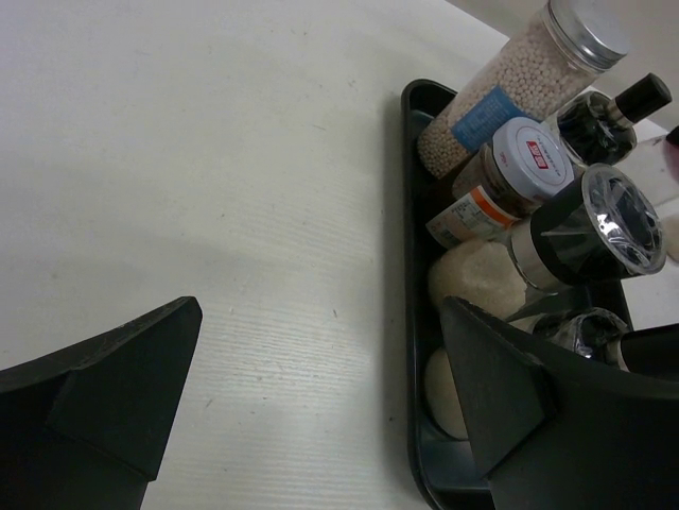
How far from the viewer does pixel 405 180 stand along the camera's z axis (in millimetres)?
310

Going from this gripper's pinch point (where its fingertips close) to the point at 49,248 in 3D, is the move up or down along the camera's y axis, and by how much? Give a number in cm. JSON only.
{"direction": "up", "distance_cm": 2.3}

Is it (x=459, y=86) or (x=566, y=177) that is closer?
(x=566, y=177)

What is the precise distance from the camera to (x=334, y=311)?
0.266m

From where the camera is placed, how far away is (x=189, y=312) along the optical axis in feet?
0.472

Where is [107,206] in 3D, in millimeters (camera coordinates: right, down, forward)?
(-124, -30, 228)

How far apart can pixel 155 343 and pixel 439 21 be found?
492mm

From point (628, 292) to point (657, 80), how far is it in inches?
9.08

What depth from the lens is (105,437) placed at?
9.2cm

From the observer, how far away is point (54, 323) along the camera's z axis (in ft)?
0.645

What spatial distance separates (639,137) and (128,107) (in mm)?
681

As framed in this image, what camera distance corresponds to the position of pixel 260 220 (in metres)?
0.268

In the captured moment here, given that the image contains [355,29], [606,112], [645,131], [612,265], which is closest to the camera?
[612,265]

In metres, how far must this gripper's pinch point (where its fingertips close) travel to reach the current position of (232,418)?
0.104

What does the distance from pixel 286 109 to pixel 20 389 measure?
0.281 m

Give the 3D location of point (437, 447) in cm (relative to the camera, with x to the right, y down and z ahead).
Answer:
(6.7, 11.8, 26.0)

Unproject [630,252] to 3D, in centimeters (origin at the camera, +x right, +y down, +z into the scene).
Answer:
(14.4, -0.4, 19.8)

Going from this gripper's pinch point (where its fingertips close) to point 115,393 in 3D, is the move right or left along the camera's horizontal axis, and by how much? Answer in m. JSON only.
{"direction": "left", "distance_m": 0.046}

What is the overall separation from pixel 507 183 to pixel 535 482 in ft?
0.685

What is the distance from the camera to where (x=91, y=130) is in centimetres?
24.1

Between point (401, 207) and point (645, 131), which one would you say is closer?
point (401, 207)

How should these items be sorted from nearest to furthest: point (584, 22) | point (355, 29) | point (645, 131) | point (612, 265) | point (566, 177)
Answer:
point (612, 265), point (584, 22), point (566, 177), point (355, 29), point (645, 131)

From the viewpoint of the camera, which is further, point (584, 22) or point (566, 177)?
point (566, 177)

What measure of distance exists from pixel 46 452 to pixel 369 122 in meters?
0.326

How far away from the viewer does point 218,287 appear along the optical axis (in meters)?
0.239

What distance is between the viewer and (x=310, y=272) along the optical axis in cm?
26.9

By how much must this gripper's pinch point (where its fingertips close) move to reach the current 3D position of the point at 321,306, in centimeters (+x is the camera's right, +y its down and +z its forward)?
(-0.1, 1.2, 11.4)
